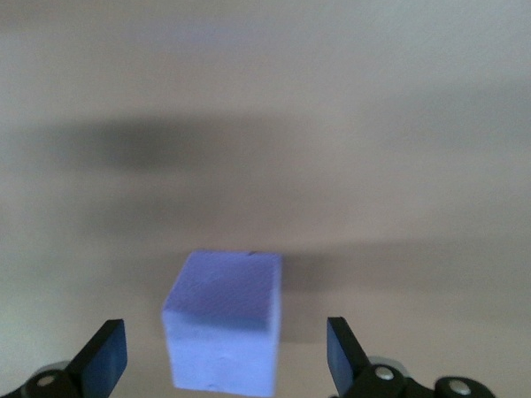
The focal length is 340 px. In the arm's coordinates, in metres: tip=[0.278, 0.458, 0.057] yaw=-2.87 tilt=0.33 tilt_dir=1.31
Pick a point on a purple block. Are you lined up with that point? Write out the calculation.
Purple block: at (221, 316)
Going straight down, the gripper lands at: (234, 300)
Error right in the picture ≈ -0.004 m
Error up in the picture ≈ -0.003 m
Picture right, in the arm's axes = (cos(yaw), sin(yaw)) = (cos(-2.87), sin(-2.87)) = (-0.963, -0.268)
Picture up, in the arm's axes = (-sin(yaw), cos(yaw)) = (0.268, -0.963)
Move = error right × picture right + error up × picture up = -0.004 × (-0.963, -0.268) + (-0.003) × (0.268, -0.963) = (0.003, 0.004) m
New position = tip + move = (0.278, 0.458) + (0.003, 0.004) = (0.281, 0.462) m
Distance to move = √(0.003² + 0.004²) = 0.005 m
Lined up (within 0.02 m)? 0.005 < 0.02, so yes
